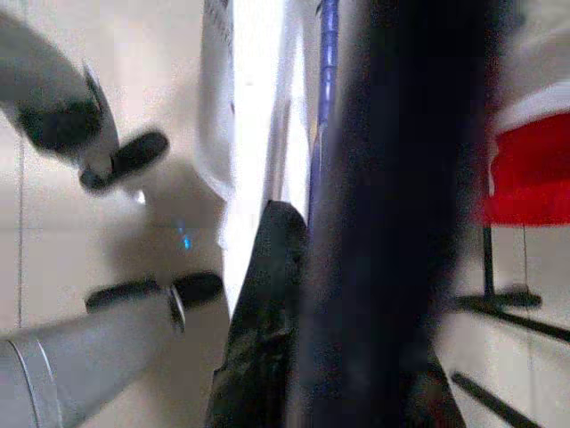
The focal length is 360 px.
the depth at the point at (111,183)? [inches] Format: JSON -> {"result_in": 27.8}
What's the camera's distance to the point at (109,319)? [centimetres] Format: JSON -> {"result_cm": 31.3}
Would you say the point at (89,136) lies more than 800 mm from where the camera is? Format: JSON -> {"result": false}
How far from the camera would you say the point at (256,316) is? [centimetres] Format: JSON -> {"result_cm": 6.7}
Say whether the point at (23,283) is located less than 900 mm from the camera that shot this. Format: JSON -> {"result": true}
